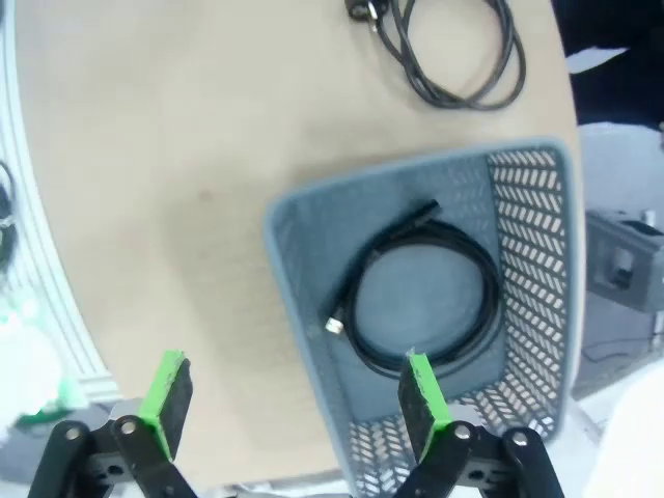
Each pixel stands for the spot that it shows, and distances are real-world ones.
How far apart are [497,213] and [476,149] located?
152 mm

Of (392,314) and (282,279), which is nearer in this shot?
(282,279)

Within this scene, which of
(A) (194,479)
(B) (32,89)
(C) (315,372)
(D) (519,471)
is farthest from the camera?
(A) (194,479)

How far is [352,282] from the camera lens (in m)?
0.359

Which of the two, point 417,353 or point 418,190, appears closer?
point 418,190

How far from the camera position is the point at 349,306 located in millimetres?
361

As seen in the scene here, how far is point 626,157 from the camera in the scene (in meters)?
1.247

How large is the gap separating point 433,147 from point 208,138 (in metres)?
0.212

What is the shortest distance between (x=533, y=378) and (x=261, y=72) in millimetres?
409

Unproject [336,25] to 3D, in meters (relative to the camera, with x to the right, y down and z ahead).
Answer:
(0.004, -0.213, 0.300)

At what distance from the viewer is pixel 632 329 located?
1513mm

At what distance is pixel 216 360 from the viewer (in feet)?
1.272

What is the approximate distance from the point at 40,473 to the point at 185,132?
0.315 m

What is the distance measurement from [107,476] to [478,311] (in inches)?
15.09

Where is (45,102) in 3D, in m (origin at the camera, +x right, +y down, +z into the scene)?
(-0.305, -0.165, 0.290)

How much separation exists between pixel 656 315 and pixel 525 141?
84.72 inches

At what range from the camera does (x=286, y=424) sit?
1.376 ft

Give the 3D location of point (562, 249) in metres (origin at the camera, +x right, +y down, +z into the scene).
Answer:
(0.182, -0.007, 0.259)

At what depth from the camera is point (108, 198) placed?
1.079 feet

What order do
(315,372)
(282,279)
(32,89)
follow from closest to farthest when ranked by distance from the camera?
(282,279), (315,372), (32,89)

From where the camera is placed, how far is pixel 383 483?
1.075ft

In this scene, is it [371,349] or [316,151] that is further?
[371,349]

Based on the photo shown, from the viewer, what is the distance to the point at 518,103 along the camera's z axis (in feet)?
1.090
